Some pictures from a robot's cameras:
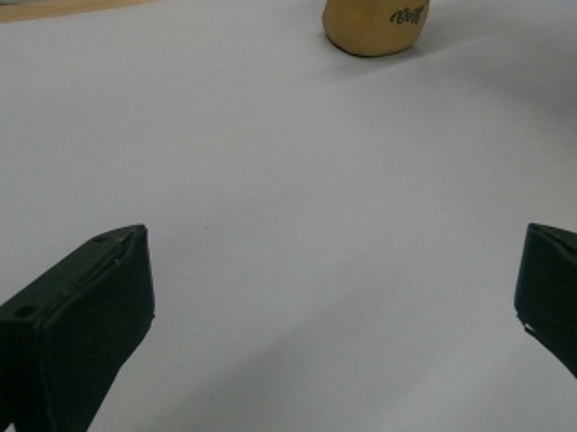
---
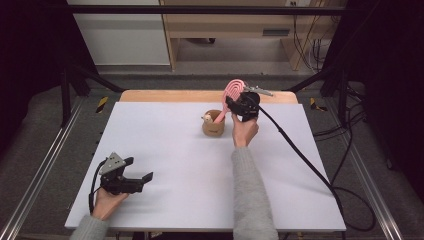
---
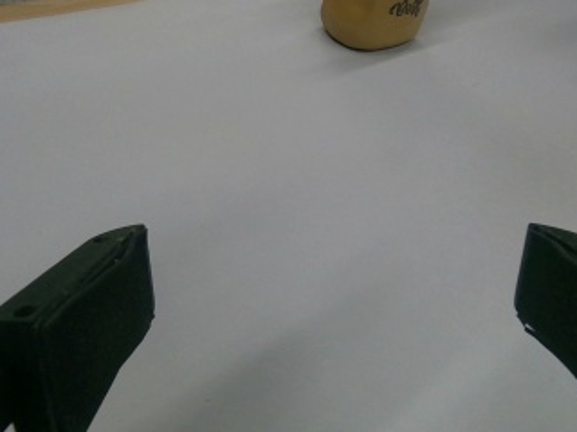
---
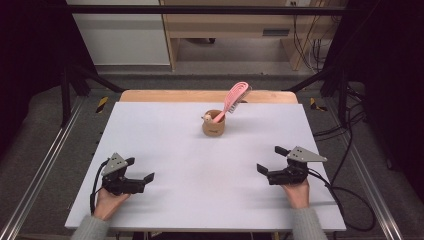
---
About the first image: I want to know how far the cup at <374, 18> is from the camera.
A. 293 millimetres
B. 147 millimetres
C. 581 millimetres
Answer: A
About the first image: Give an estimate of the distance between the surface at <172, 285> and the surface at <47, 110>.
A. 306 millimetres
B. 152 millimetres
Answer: B
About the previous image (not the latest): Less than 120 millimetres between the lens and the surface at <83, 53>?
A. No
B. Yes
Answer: A
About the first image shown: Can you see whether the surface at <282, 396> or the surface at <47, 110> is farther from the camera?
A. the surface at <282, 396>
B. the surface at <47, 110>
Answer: B
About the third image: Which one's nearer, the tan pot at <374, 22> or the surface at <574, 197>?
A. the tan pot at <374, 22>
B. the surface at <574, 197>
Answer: B
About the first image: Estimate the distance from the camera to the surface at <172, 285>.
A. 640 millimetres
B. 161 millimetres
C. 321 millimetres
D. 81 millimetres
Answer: B
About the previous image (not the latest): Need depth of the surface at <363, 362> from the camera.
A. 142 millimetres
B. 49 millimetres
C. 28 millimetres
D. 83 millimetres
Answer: A
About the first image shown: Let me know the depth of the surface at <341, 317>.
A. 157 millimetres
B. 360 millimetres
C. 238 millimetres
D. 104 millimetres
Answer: A
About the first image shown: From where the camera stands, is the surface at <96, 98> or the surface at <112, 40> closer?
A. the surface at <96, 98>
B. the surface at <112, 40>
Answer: A
